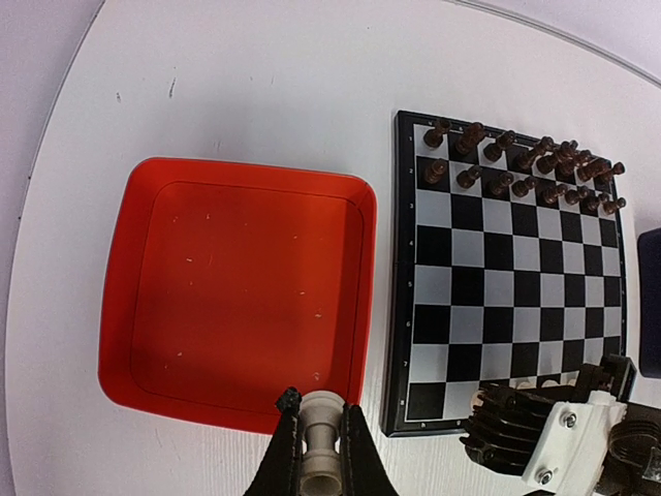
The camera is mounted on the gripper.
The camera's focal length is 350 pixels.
Prompt: The surface at column 402, row 327 — depth?
Response: Close to 26.6 centimeters.

Prompt: what is distance between the surface at column 572, row 94 and the surface at column 600, row 134
Response: Somewhere around 6.4 centimeters.

Prompt: Which one is farther, camera-wise: the surface at column 68, row 66 or the surface at column 258, row 404?
Response: The surface at column 68, row 66 is the more distant one.

Prompt: If you stretched a string from the surface at column 258, row 404 straight to the surface at column 402, row 327, how long would it be?
Response: 13.0 centimeters

Prompt: Which has more distance from the camera: the surface at column 572, row 94 or the surface at column 92, row 186?
Response: I think the surface at column 572, row 94.

Prompt: What's the as-the-crow-flies distance from the surface at column 92, row 186 to the surface at column 68, row 66?
Response: Straight line: 18.8 centimeters.

Prompt: Find the distance between the surface at column 538, row 63 and the camera.
Response: About 35.7 centimeters.

Prompt: I want to know how far the surface at column 600, row 134 is from the camera.
Response: The depth is 34.2 centimeters.

